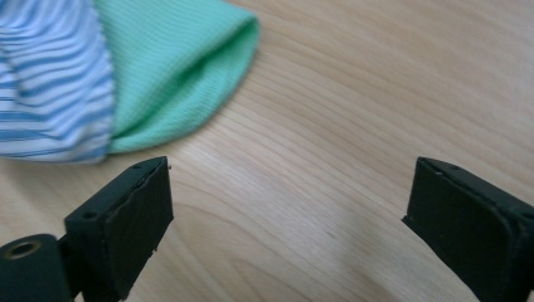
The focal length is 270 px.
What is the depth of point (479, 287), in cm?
6.4
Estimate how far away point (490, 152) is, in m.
0.136
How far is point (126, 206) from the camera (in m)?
0.065
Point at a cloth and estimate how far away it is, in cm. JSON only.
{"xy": [170, 57], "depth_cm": 13.9}
